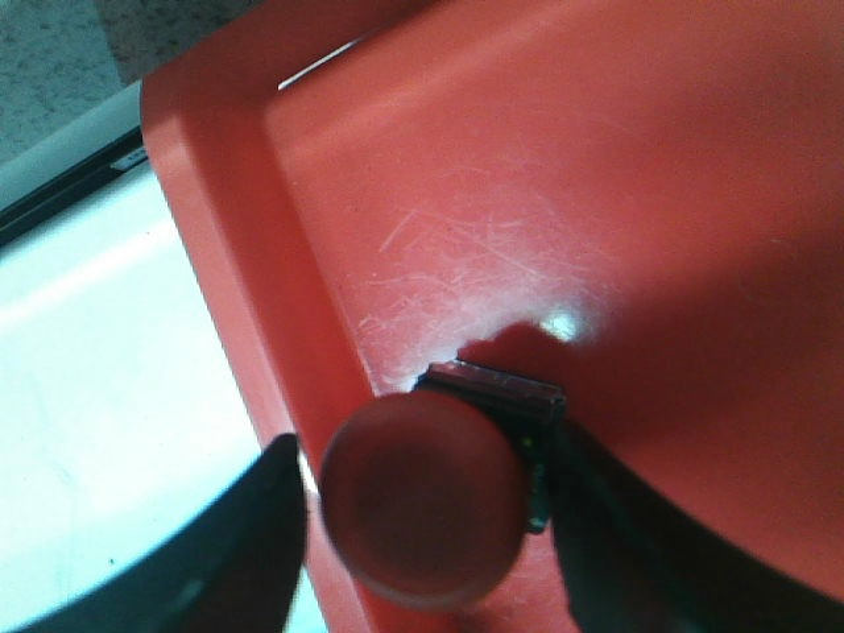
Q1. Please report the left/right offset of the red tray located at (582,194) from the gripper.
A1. 41 millimeters to the right

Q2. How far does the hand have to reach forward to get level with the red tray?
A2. 77 millimeters

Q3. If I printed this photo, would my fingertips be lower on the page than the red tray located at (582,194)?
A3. yes

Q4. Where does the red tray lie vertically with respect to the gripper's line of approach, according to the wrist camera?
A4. 36 millimeters up

